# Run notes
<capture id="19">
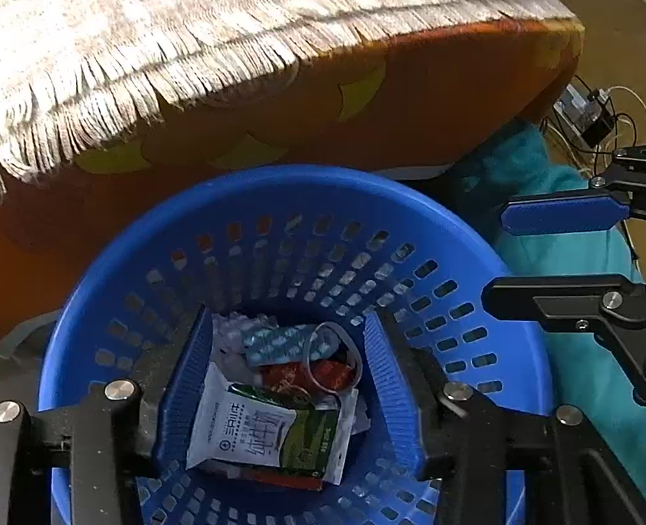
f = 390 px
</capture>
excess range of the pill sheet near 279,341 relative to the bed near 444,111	8.1 cm
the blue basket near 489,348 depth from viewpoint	21.9 cm
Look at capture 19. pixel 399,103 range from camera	23.7 cm
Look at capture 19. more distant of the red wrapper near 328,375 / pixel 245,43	the red wrapper near 328,375
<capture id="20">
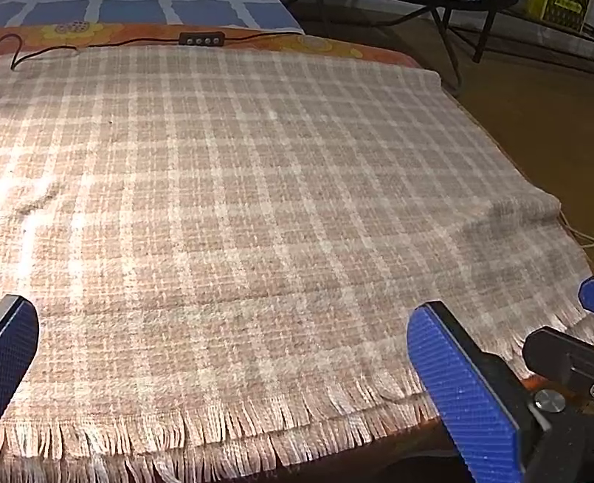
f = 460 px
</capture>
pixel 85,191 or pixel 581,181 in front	pixel 85,191
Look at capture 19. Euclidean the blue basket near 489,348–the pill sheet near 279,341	20.0 cm
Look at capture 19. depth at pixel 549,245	30.2 cm
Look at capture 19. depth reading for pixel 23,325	22.9 cm
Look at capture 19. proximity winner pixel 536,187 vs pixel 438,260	pixel 438,260
